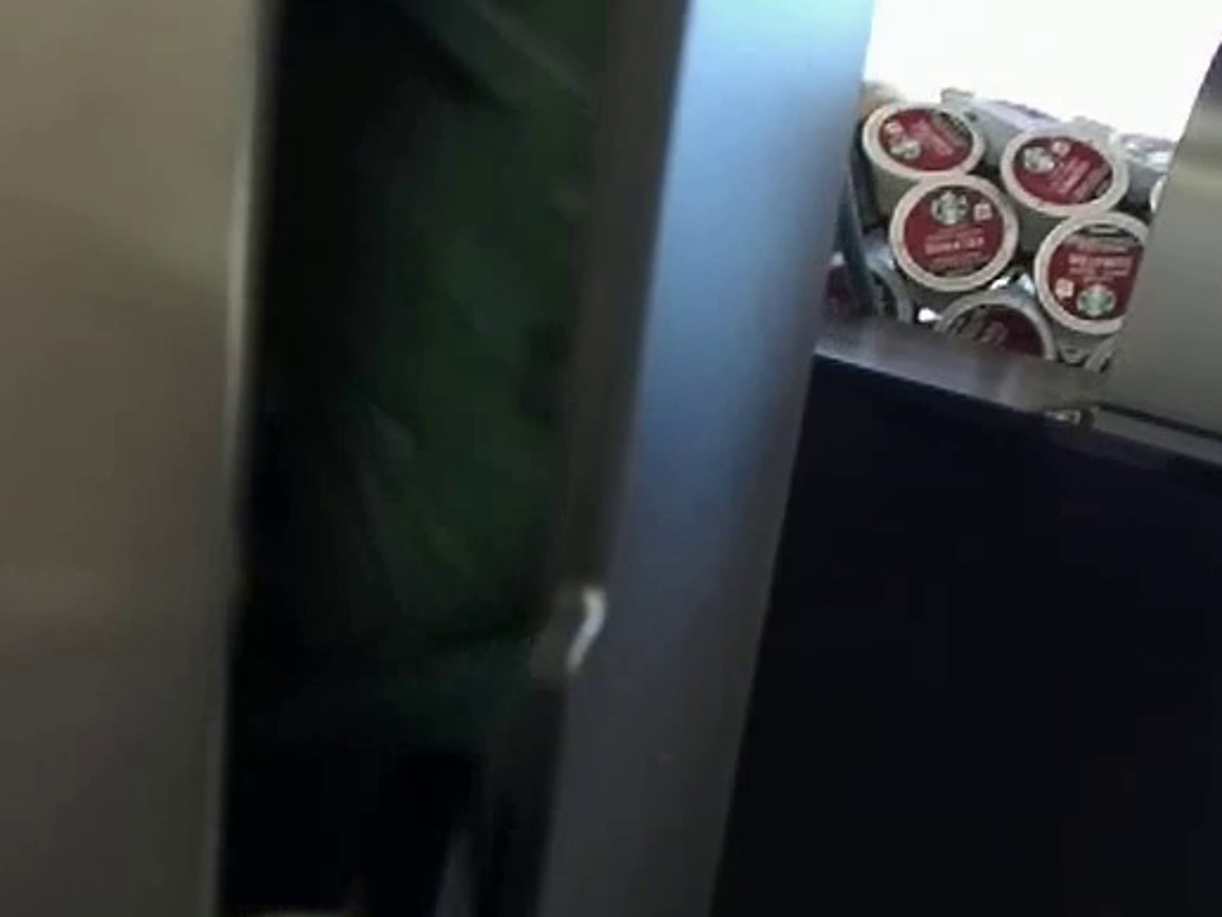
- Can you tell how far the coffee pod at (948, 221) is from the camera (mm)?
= 699
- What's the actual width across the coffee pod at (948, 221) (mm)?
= 49
